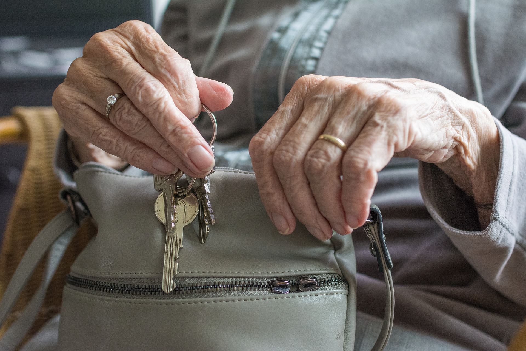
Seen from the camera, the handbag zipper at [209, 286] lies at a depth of 0.26 m.
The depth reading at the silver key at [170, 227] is 0.27 m.
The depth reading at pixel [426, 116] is 0.26 m.
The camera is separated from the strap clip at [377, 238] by 0.26 m.
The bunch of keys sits 0.28 m from the camera.
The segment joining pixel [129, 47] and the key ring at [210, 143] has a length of 0.08 m.
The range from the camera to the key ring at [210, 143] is 0.27 m.
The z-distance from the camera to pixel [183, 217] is 0.27 m.
